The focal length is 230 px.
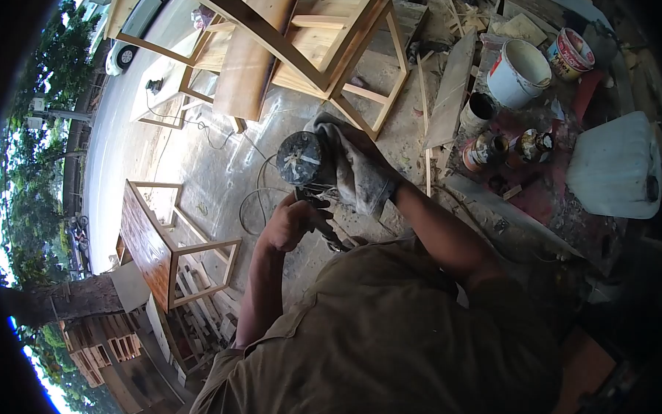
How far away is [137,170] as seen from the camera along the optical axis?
2.657 metres

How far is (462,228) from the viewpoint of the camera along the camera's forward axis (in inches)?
13.02

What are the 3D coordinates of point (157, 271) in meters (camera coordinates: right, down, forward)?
(-1.213, 0.448, 1.189)

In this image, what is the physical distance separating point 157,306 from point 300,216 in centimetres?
227.2

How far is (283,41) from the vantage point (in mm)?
450

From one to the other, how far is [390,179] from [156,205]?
10.228ft

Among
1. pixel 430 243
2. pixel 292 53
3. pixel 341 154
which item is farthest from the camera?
pixel 292 53

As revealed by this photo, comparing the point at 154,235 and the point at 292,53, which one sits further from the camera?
the point at 154,235

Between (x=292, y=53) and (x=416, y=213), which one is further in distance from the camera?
(x=292, y=53)

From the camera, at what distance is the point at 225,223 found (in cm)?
184.0

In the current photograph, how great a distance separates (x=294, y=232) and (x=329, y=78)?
560mm

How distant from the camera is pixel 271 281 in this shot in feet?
1.270

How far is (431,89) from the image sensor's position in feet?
3.918

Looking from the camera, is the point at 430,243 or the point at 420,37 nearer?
the point at 430,243

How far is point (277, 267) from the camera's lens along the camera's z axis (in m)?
0.401

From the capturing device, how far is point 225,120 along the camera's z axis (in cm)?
185.6

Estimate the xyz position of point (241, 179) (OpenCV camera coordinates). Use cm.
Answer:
(-73.3, -22.0, 175.0)

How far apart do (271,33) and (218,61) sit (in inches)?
31.89

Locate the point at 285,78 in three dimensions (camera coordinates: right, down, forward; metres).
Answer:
(-0.185, -0.505, 0.781)

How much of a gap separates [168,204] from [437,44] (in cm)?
303.9

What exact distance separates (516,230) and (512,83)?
117.6 centimetres

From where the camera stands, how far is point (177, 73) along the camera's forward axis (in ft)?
3.752

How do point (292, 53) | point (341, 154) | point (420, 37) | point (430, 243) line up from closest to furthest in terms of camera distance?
1. point (341, 154)
2. point (430, 243)
3. point (292, 53)
4. point (420, 37)
